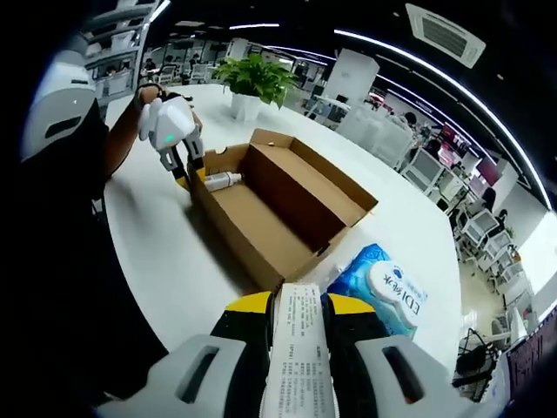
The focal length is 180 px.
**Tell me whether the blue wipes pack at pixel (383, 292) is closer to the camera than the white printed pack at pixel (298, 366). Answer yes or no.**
No.

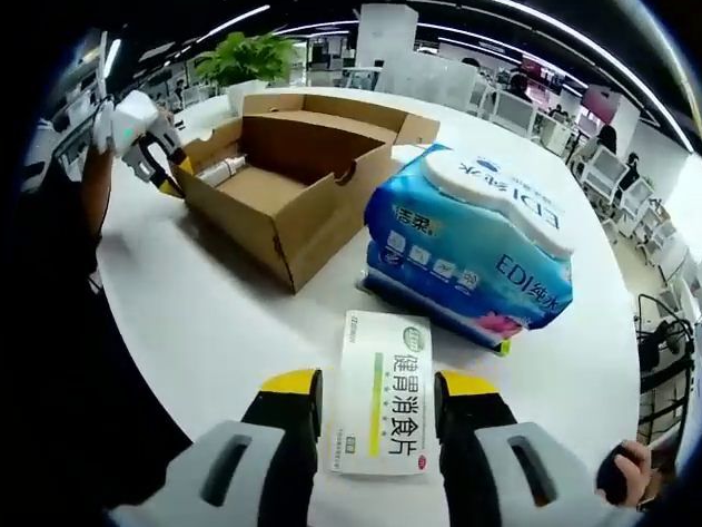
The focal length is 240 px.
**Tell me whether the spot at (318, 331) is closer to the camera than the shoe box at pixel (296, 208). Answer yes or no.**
No.

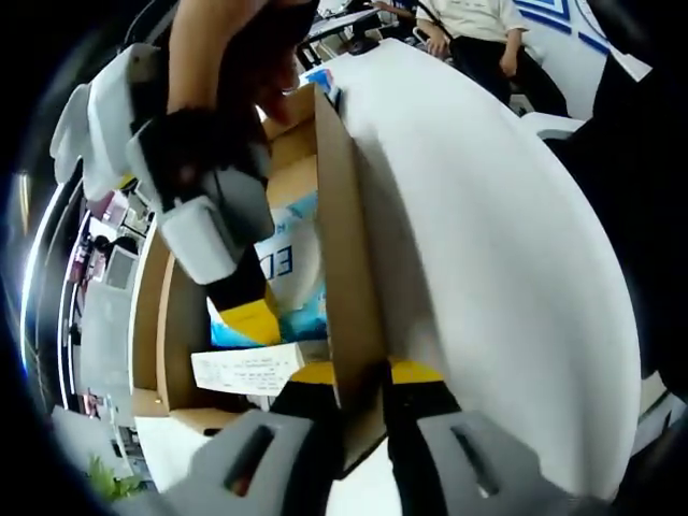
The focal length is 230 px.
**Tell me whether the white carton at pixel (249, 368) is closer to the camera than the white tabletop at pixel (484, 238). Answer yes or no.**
Yes.

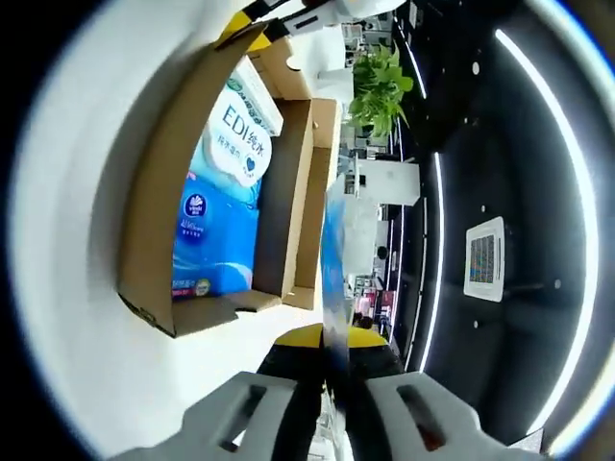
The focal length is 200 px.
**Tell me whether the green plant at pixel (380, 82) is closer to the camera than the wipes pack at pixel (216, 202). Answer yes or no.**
No.

